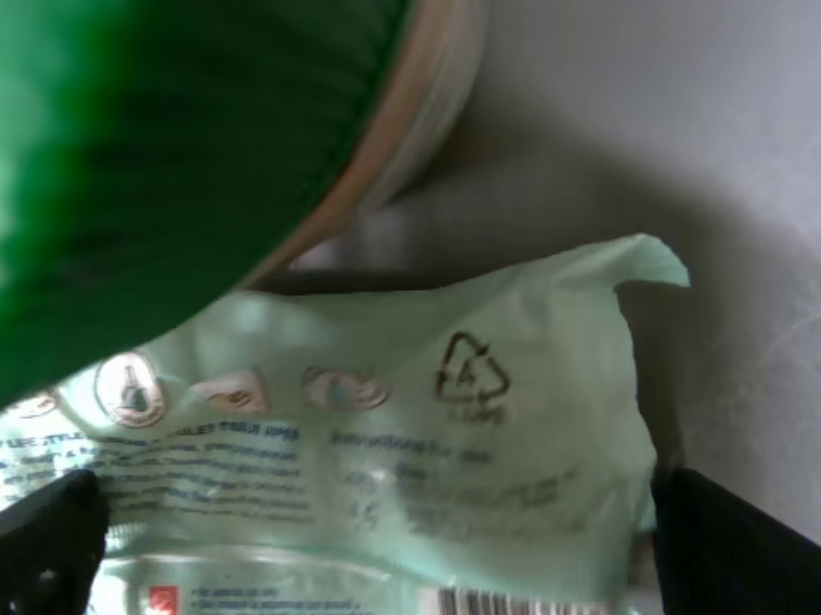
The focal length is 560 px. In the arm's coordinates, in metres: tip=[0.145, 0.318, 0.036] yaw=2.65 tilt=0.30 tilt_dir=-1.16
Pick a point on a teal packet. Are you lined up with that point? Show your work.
Teal packet: pixel (397, 433)
Spot straight below the gripper: (351, 506)
Error right in the image ~ 0.009 m
Error up in the image ~ 0.021 m
Image right, in the arm's axes = (cos(yaw), sin(yaw)) = (cos(2.65), sin(2.65)) = (-0.882, 0.472)
Image up, in the arm's axes = (-sin(yaw), cos(yaw)) = (-0.472, -0.882)
Move = error right * image right + error up * image up = 0.009 * (-0.882, 0.472) + 0.021 * (-0.472, -0.882) = (-0.018, -0.014) m
Target = tip + move = (0.145, 0.318) + (-0.018, -0.014) = (0.127, 0.304) m
Distance to move = sqrt((-0.018)**2 + (-0.014)**2) = 0.023 m
Lined up (within 0.02 m)? 0.023 >= 0.02, so no
